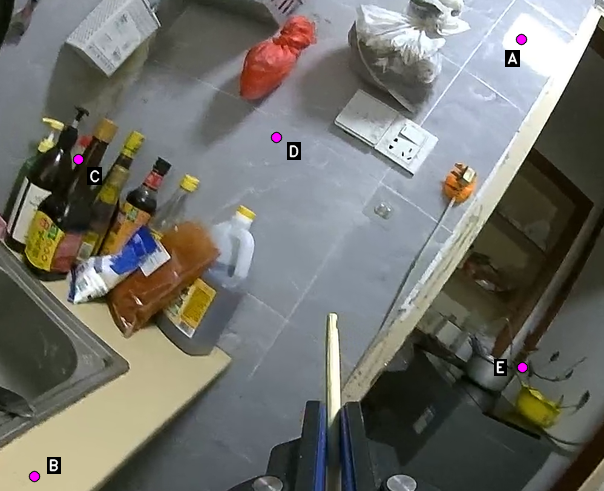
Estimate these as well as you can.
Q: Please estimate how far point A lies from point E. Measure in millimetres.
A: Roughly 1521 millimetres
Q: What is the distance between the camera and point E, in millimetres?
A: Roughly 1524 millimetres
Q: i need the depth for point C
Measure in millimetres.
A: Roughly 529 millimetres
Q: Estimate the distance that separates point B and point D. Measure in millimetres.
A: Roughly 617 millimetres
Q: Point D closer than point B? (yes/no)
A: No
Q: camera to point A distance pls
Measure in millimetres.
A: Roughly 602 millimetres
